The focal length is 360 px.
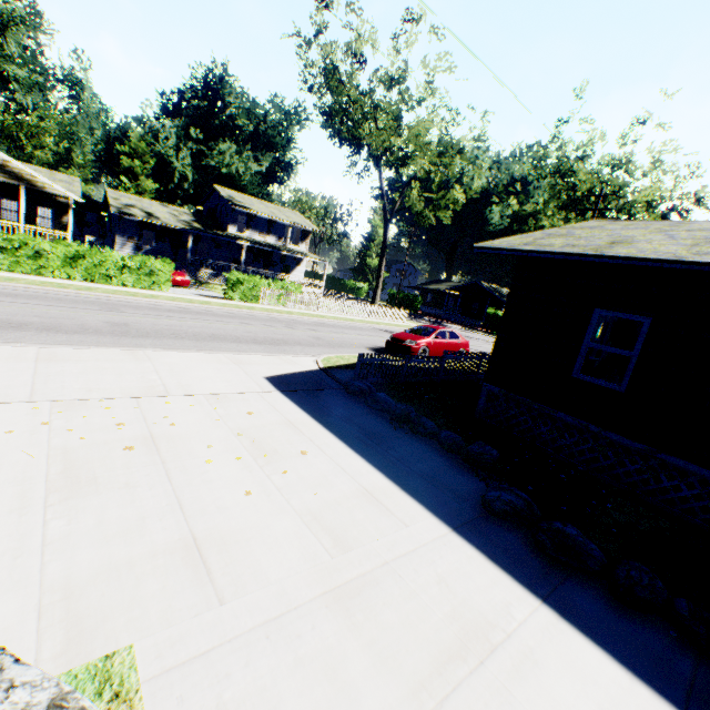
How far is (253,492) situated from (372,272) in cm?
6798

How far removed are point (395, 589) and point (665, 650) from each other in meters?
2.90

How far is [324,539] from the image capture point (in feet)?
14.0

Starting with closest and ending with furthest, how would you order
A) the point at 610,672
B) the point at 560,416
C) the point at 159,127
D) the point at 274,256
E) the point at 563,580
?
the point at 610,672 < the point at 563,580 < the point at 560,416 < the point at 274,256 < the point at 159,127

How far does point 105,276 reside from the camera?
1884 cm

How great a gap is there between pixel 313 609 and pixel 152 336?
34.3 feet

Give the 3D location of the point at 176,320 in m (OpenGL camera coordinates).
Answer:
(-7.30, 1.43, -14.55)

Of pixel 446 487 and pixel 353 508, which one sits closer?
pixel 353 508

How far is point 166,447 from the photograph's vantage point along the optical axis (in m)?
5.48

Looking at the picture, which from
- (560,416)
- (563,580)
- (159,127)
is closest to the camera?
(563,580)

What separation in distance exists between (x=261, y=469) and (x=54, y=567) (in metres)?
2.55

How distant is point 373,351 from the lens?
55.8 ft

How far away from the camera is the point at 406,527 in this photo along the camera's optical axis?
481 cm

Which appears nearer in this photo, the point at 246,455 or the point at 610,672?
the point at 610,672

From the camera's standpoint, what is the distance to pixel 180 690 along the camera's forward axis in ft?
8.33

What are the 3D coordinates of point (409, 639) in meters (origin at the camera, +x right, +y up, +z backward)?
(0.51, -2.62, -3.27)

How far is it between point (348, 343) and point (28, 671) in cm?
1595

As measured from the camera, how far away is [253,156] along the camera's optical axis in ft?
170

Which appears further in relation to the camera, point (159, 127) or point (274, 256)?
point (159, 127)

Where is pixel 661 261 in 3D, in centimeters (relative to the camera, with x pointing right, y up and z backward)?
(522, 160, -605)

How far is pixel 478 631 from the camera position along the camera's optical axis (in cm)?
350

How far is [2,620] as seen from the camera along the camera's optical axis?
273cm

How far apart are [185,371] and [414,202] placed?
89.7ft
